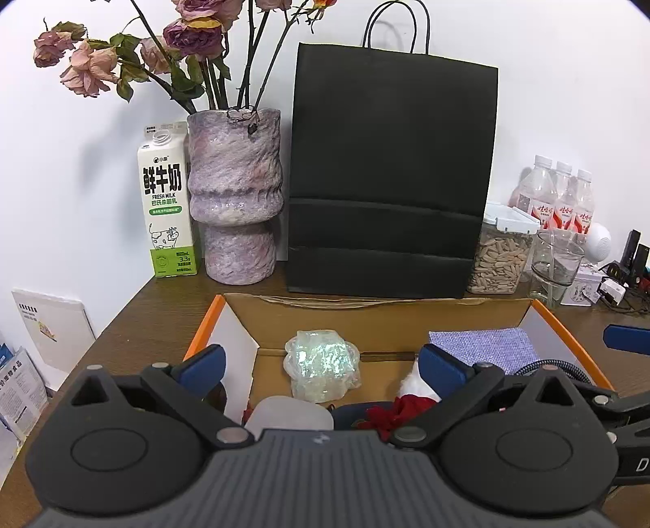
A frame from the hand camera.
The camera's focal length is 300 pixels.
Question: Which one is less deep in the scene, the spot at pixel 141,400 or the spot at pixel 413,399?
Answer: Closer: the spot at pixel 141,400

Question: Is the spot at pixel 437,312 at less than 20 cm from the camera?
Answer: no

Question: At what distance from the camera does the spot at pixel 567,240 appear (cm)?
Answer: The depth is 41.6 cm.

